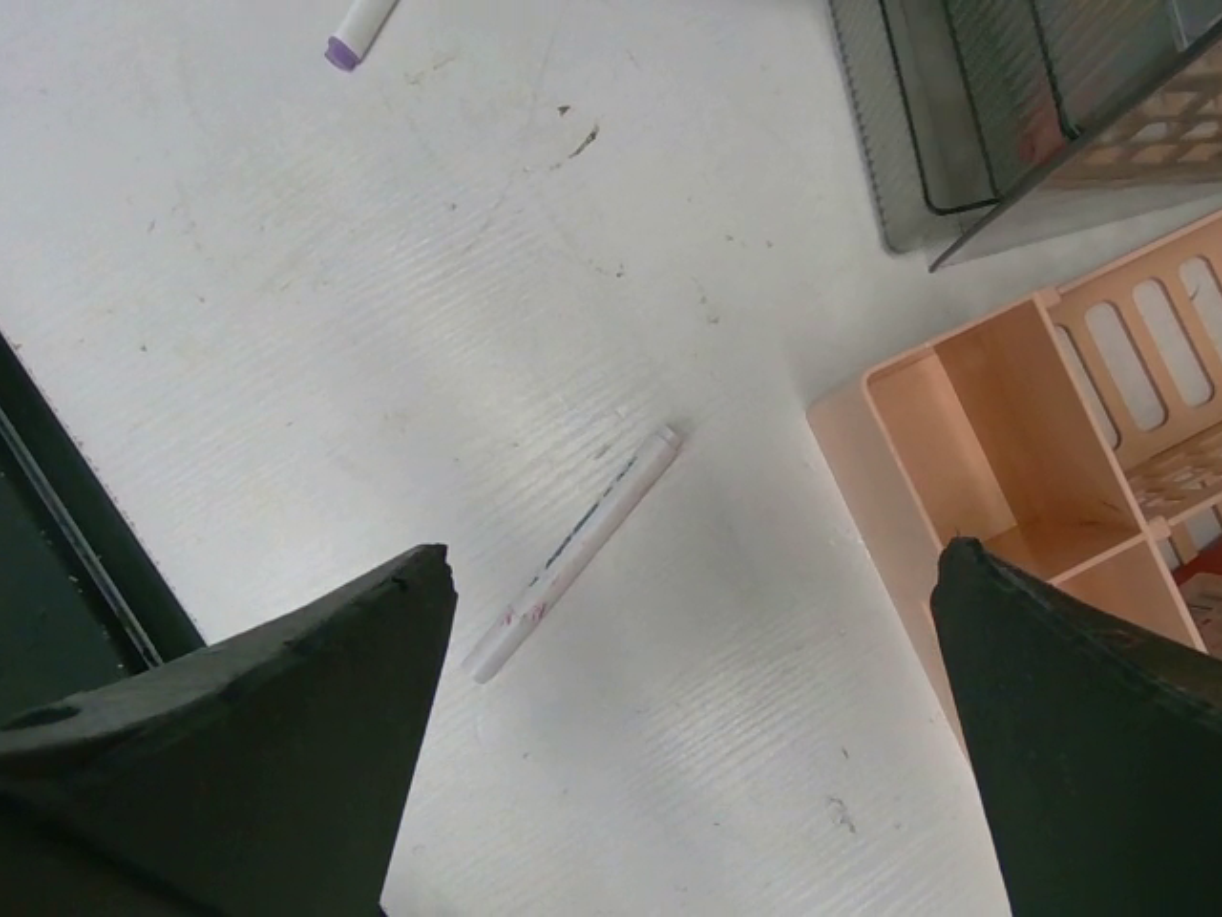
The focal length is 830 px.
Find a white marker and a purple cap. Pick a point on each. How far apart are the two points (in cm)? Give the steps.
White marker: pixel (493, 650), depth ≈ 32.1 cm
Purple cap: pixel (342, 56), depth ≈ 33.0 cm
Gap in the image plane ≈ 24.6 cm
Depth gap = 33.0 − 32.1 = 0.9 cm
Total distance = √(gap in the image plane² + depth gap²) = √(24.6² + 0.9²) = 24.6 cm
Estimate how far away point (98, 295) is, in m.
0.320
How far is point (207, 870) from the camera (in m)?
0.076
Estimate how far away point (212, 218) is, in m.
0.325
